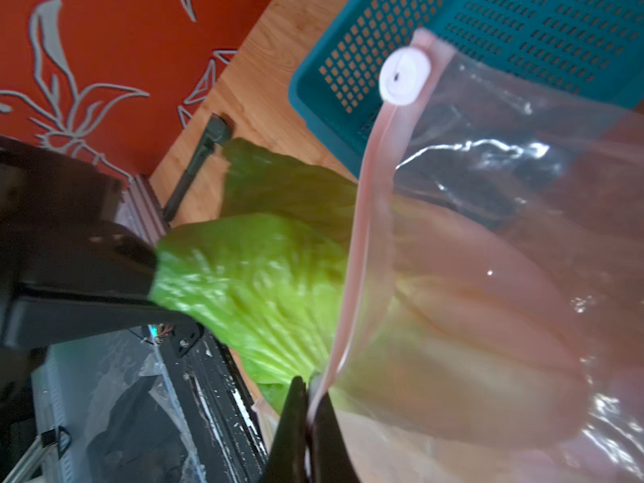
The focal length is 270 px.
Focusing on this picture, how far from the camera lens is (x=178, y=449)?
43.6cm

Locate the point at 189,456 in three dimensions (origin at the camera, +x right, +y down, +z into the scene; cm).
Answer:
(-21.0, 31.7, 42.4)

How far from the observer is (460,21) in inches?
13.62

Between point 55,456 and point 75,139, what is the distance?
64.5cm

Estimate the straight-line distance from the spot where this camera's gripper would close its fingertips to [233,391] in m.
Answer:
0.379

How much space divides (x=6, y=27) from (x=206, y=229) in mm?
556

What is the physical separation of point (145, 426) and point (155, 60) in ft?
2.097

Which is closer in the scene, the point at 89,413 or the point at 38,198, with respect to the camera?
the point at 38,198

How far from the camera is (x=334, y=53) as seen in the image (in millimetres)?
320

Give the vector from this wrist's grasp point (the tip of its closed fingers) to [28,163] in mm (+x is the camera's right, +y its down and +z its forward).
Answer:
(-111, -77, 3)

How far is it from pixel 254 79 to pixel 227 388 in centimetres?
50.3

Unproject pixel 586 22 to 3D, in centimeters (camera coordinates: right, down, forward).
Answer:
(27.4, -21.2, 29.1)

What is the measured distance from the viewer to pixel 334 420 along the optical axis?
0.241 ft

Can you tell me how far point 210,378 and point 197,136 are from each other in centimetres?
43.1

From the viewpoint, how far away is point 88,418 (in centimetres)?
55.1

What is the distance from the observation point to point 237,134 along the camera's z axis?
494 millimetres

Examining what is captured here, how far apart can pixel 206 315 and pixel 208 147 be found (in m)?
0.470

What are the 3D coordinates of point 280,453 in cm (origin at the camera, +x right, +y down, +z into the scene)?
(-1.0, 4.6, 6.3)

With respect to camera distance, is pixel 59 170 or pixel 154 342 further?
pixel 154 342

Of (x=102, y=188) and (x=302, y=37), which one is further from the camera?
(x=302, y=37)

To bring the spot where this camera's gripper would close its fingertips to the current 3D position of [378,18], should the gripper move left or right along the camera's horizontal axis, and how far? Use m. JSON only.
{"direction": "right", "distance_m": 0.071}

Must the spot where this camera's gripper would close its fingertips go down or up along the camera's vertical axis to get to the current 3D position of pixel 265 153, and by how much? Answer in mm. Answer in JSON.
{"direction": "up", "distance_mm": 91}

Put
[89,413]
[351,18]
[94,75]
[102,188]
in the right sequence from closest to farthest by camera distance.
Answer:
1. [102,188]
2. [351,18]
3. [94,75]
4. [89,413]

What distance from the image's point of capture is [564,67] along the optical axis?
29.5 centimetres

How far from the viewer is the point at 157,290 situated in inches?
4.59

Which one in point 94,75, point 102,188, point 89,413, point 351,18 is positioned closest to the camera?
point 102,188

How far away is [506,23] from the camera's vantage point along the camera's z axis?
0.324 meters
